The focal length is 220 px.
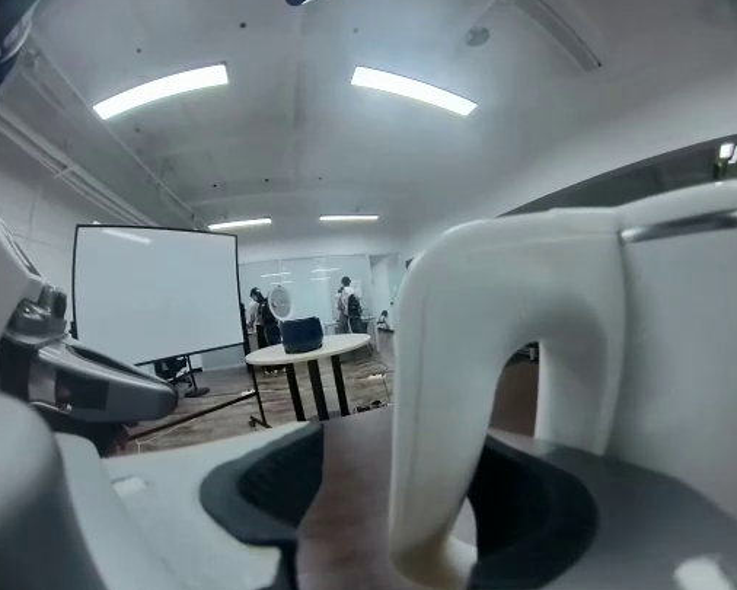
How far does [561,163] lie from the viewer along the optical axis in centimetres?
192.2

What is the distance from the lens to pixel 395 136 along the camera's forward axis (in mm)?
3275

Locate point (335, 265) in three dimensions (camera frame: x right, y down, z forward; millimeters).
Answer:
(-816, -728, 5495)

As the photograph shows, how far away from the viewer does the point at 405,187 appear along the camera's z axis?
4.967 m

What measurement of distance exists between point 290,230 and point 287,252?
54.3 centimetres

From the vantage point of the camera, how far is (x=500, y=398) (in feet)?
1.426

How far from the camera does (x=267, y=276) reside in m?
5.106

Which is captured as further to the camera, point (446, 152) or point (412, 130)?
point (446, 152)

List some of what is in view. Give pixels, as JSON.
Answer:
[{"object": "handle", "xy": [455, 382]}]

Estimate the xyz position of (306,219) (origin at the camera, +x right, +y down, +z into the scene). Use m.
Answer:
(-1.531, -1.873, 5.321)

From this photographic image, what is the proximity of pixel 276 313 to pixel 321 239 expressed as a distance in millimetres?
4178

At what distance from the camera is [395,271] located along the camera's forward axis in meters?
5.890

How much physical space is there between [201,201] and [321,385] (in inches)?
197.15

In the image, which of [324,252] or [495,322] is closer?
[495,322]

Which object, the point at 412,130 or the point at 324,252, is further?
the point at 324,252

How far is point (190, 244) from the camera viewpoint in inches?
55.66

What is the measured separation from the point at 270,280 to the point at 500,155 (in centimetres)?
520.4

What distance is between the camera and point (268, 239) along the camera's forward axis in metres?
5.122
